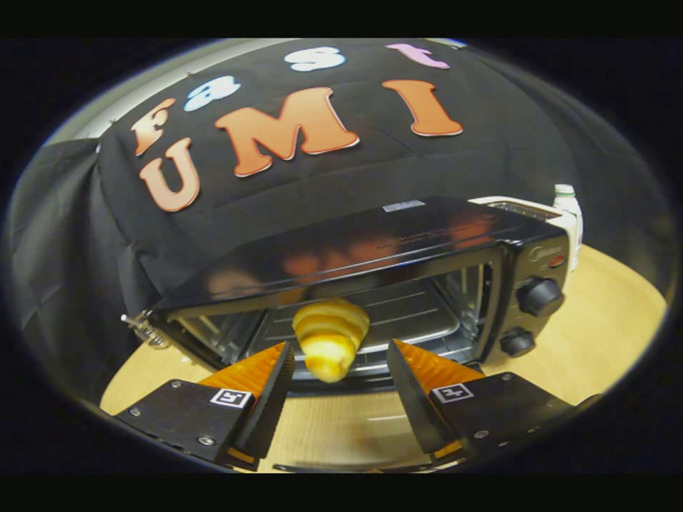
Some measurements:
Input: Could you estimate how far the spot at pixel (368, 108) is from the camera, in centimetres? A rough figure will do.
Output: 50 centimetres
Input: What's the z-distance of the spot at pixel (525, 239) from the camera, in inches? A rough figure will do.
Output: 4 inches
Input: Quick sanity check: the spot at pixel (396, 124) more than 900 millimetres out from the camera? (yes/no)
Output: no
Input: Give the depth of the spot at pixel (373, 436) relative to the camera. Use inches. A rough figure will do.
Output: 7 inches
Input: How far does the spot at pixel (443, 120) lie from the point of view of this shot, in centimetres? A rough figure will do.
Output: 50 centimetres
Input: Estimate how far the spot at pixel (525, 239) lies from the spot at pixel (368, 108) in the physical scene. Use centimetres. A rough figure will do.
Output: 59 centimetres
